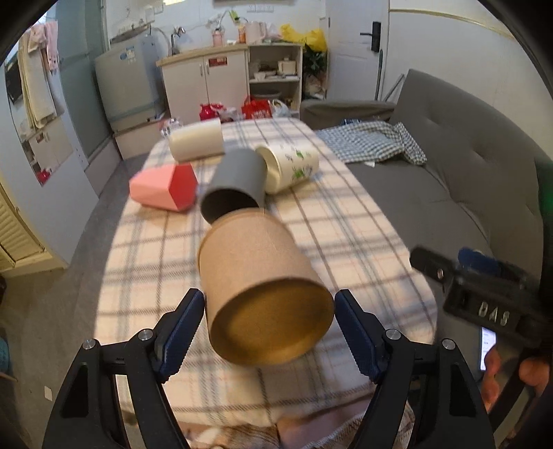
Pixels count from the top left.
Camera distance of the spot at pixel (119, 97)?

1125 mm.

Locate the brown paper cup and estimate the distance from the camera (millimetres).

(255, 283), 96 mm

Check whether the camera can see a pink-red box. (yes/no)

Yes.

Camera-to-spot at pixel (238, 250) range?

119 mm.

